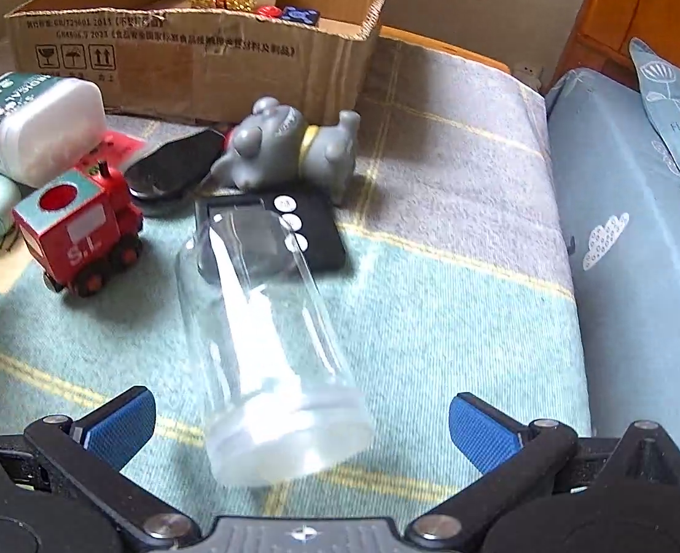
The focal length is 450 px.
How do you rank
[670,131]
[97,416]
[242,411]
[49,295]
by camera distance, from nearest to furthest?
[97,416] < [242,411] < [49,295] < [670,131]

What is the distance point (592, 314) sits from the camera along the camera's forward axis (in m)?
0.663

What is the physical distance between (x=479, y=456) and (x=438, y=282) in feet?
0.411

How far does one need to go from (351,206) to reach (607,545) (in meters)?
0.222

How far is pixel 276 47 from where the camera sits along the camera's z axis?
0.231 meters

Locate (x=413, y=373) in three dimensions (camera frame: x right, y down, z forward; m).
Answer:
(0.032, 0.041, 0.192)

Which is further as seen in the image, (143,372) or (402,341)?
(402,341)

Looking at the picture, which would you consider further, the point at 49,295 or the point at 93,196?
the point at 49,295

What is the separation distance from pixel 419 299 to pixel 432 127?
17.1 centimetres

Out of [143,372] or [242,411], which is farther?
[143,372]

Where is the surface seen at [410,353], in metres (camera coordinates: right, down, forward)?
(0.031, 0.034, 0.199)

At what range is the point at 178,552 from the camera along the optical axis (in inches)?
1.90

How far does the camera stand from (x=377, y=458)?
0.541ft

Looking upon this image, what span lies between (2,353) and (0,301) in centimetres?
3.0

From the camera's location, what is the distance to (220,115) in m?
0.270

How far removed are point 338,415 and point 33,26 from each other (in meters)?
0.305

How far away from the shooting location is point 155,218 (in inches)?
8.75

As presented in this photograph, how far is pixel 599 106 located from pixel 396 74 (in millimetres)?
672

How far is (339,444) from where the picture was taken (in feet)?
0.471

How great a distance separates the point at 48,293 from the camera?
0.593 ft

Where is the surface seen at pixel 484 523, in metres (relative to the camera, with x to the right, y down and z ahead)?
(0.022, 0.036, 0.058)

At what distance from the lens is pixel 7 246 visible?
192mm

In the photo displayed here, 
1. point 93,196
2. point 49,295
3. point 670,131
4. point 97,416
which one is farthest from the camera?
point 670,131
